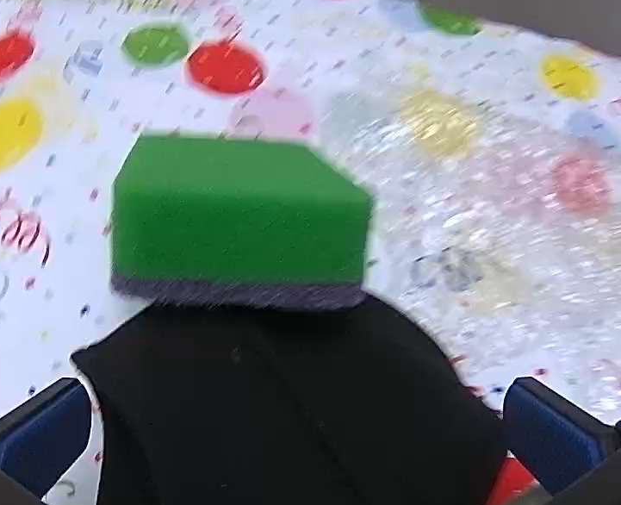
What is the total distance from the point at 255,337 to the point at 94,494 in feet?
0.24

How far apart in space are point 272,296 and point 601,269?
0.579 feet

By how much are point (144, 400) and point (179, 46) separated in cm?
21.8

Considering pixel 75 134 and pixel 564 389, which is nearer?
pixel 564 389

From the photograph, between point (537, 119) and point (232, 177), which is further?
point (537, 119)

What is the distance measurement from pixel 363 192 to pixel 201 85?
0.16 m

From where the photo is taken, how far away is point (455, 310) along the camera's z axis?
0.25m

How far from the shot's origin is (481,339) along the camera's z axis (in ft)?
0.79

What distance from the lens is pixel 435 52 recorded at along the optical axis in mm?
354

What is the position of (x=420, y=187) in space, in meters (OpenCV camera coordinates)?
(0.049, -0.029, 0.284)

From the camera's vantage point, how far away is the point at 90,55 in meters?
0.30

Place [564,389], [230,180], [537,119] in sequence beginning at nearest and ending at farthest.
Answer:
[230,180] → [564,389] → [537,119]

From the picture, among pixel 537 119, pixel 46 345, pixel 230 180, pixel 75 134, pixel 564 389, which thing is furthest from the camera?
pixel 537 119

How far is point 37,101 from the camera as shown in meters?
0.28

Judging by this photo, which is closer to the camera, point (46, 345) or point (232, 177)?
point (232, 177)

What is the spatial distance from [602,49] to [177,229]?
3.910ft

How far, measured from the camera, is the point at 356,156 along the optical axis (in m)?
0.29

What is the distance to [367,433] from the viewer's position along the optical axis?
0.558 feet

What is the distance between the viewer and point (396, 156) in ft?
0.96

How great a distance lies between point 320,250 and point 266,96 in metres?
0.16

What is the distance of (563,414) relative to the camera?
110 millimetres

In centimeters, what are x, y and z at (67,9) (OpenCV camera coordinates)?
(-13.7, -13.6, 32.7)

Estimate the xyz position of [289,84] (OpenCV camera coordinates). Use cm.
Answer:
(-1.0, -8.4, 31.5)
